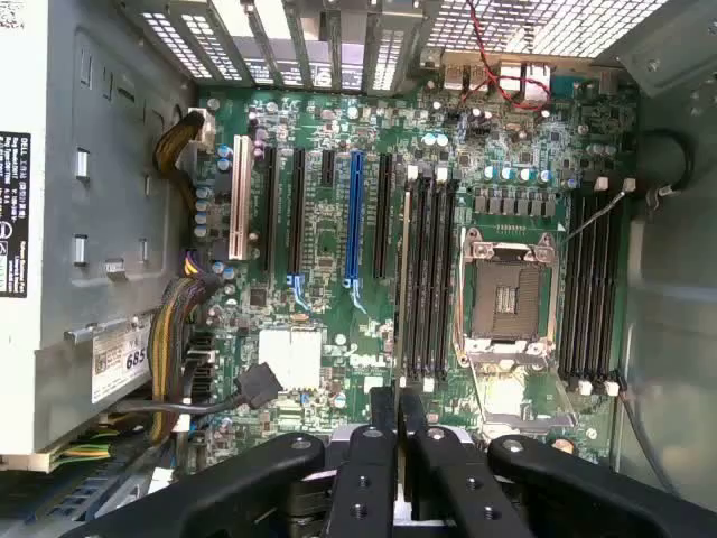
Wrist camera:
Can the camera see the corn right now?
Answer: No.
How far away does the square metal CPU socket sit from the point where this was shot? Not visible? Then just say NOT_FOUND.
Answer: 0.326 m.
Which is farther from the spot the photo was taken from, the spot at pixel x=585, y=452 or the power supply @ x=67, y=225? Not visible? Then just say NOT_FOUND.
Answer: The spot at pixel x=585, y=452.
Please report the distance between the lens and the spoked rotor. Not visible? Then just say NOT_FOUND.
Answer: NOT_FOUND
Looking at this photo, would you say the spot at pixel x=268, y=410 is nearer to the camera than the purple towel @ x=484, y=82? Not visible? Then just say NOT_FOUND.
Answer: NOT_FOUND
